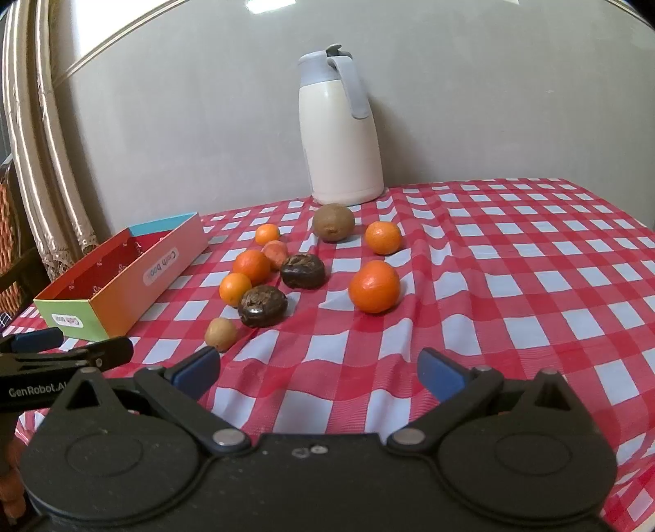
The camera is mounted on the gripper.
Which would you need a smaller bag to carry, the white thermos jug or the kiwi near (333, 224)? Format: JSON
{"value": "the kiwi"}
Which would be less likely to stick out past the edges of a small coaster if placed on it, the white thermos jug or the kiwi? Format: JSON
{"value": "the kiwi"}
